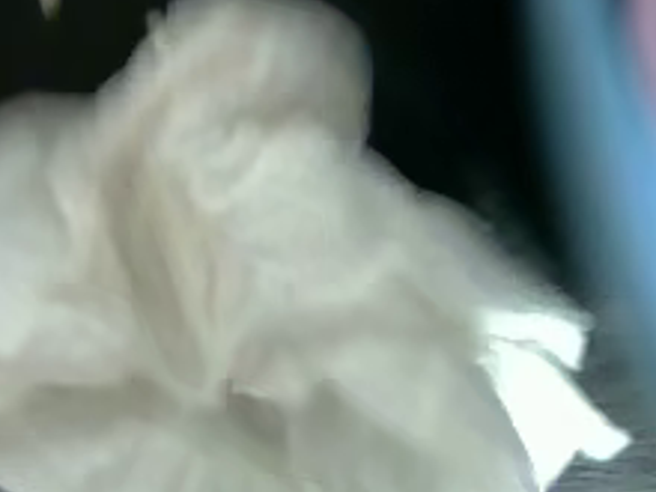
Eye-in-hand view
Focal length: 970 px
> How far off is the spot at x=93, y=311 from whoever took this picture (cm)? A rough figure will do. Format: JSON
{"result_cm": 11}
> Depth reading at the spot at x=58, y=314 (cm)? A rough figure will do. Format: JSON
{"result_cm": 11}
> From this vantage point, how far off is the spot at x=523, y=58 (cm)? A rough figure will do. Format: JSON
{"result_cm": 13}
> Give the depth of the spot at x=102, y=52 relative to the camera. I need it in cm. A rough figure will do. Format: JSON
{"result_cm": 12}
